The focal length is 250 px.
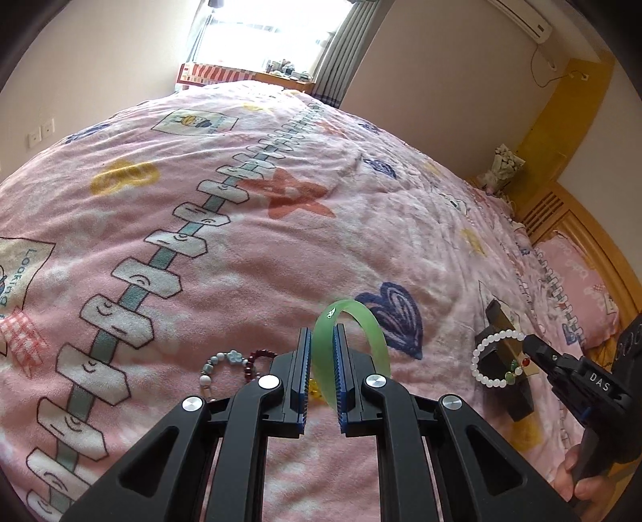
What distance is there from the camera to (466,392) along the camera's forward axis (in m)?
0.30

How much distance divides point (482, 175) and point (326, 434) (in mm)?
2102

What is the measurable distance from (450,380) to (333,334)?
0.939 ft

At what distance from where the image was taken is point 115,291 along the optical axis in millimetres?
185

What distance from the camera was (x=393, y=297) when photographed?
348 millimetres

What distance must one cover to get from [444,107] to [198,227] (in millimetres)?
1991

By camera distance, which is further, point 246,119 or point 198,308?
point 246,119

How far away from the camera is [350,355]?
9.6 cm

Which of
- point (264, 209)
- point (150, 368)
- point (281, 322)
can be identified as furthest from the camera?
point (264, 209)

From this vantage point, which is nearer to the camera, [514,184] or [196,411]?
[196,411]

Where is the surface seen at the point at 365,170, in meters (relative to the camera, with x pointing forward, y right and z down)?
(0.632, 0.128, -0.296)

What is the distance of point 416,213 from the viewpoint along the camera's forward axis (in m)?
0.57

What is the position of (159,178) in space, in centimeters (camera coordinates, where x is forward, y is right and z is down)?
(30.2, -24.9, -15.2)

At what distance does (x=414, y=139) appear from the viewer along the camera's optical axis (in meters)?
1.62

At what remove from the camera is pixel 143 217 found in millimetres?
259

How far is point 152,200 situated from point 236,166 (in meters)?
0.17

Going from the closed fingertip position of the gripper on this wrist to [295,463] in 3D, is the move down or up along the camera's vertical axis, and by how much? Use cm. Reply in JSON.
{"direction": "down", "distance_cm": 13.0}

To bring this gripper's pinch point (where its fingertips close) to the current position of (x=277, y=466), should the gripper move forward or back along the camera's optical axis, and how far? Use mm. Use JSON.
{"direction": "forward", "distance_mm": 34}

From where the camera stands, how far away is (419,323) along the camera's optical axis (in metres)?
0.34

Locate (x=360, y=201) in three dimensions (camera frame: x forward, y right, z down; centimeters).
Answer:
(49.9, 8.7, -15.9)

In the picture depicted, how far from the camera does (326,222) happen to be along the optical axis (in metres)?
0.39

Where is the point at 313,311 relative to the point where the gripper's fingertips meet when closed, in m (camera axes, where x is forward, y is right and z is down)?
(0.152, -0.007, 0.005)

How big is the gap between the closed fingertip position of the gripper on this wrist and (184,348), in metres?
0.14

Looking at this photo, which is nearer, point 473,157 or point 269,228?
point 269,228

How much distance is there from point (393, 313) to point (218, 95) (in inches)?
34.57

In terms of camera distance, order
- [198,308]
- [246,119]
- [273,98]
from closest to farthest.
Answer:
[198,308]
[246,119]
[273,98]

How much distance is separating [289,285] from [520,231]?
142.2 cm
